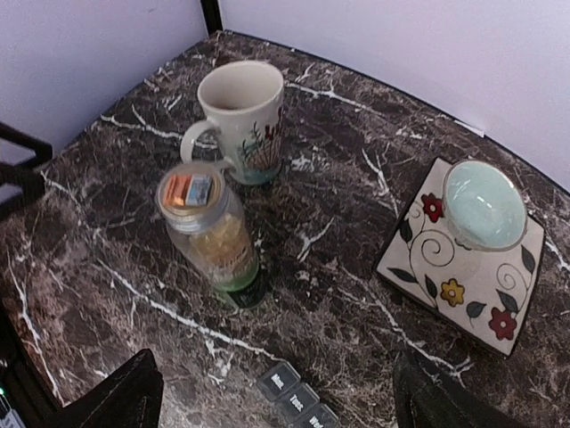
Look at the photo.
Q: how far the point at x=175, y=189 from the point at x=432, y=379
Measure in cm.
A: It comes to 14.6 cm.
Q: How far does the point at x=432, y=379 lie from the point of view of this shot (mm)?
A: That's 70 mm.
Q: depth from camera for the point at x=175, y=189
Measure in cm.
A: Depth: 15.9 cm.
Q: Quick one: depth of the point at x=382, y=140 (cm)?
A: Estimated at 43.1 cm.
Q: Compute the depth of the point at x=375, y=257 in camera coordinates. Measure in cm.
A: 34.4 cm or so.
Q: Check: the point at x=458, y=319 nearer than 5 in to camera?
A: No.
